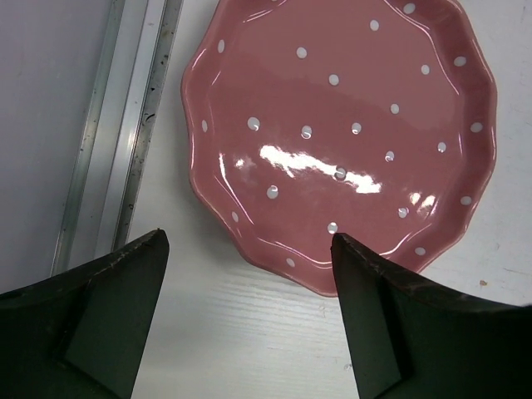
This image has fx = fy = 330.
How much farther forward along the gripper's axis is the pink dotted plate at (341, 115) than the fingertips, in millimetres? ~83 mm
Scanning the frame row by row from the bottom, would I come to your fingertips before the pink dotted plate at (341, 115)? yes
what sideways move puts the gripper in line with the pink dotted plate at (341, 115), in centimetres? right 5.4 cm
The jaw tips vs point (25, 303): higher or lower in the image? higher
